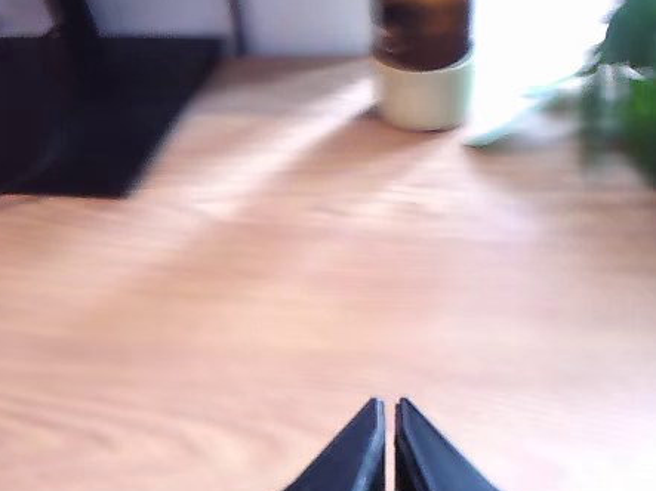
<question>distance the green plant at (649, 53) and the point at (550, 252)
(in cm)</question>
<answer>11.4 centimeters</answer>
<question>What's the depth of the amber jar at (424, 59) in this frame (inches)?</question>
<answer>14.6 inches</answer>
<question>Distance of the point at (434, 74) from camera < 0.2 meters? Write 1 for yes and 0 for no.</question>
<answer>0</answer>
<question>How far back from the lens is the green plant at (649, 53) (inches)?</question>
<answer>13.0 inches</answer>
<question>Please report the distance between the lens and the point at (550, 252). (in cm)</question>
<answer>31.5 centimeters</answer>
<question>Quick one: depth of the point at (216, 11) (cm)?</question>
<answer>48.6 centimeters</answer>
